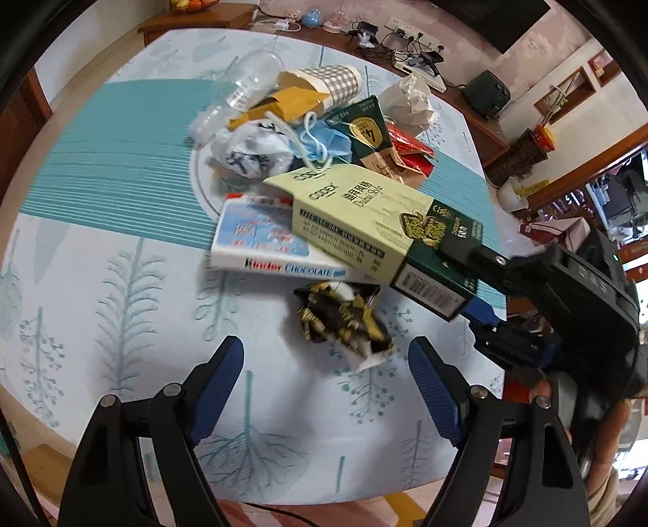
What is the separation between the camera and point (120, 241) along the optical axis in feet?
0.526

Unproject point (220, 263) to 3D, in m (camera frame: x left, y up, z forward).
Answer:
(0.065, 0.007, 0.148)

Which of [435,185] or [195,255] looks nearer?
[195,255]

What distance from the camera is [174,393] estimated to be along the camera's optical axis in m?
0.070

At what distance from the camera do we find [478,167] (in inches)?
13.89

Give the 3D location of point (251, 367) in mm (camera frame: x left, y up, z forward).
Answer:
(54, -70, 173)

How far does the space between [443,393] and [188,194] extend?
0.229 metres

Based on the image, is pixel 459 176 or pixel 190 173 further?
pixel 459 176

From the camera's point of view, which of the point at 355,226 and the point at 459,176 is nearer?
the point at 355,226

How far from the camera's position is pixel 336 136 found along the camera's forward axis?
195 millimetres

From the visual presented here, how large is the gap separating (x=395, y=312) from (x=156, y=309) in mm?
206

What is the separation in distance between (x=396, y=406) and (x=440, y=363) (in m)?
0.139

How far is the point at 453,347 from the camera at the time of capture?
23.3 centimetres

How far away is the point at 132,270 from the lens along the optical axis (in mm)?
159

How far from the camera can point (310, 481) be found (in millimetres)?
159

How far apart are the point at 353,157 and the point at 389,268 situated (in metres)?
0.121

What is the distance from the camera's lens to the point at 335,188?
168mm
